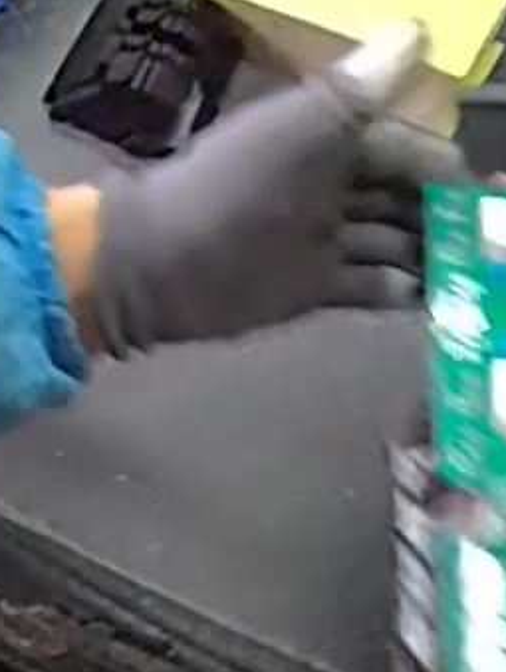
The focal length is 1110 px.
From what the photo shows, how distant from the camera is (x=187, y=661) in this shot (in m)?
0.448

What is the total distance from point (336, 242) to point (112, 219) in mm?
95

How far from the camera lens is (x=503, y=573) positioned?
0.286m

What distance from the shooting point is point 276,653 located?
44.5 cm

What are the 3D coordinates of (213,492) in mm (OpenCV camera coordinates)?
(-18, 71, 498)

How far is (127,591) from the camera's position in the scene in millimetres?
453

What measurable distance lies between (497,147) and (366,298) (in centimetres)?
7.6

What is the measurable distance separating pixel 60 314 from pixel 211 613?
15.1 centimetres

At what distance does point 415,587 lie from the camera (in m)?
0.370

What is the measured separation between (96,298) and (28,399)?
1.69 inches

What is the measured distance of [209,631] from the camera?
0.450m

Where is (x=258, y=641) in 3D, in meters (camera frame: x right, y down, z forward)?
(0.002, 0.125, 0.447)

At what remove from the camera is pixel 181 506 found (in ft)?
1.627

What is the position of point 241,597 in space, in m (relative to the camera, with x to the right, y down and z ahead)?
(-0.005, 0.112, 0.468)

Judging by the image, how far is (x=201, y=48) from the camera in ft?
2.083

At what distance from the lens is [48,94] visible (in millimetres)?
632
